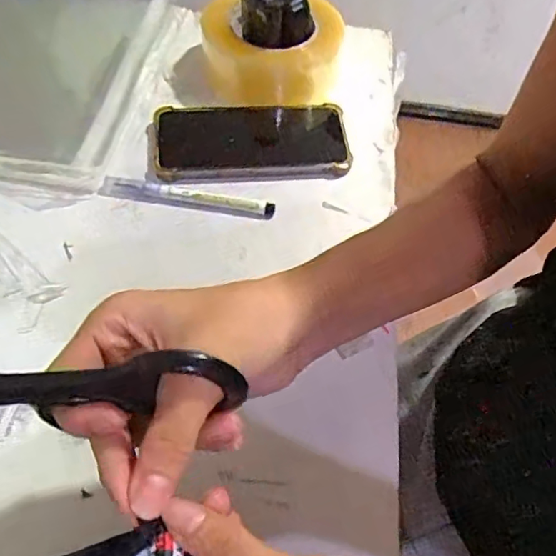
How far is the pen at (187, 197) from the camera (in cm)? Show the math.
Opposite edges: (101, 186), (275, 211)
Physical size parallel to the image plane ≈ 14.3 cm
Size in pixels = √((275 - 101)² + (211 - 186)²) = 176 px
Focal length ≈ 550 px
Distance from the camera = focal length · physical size / size in pixels = 550 · 14.3 / 176 = 44.7 cm
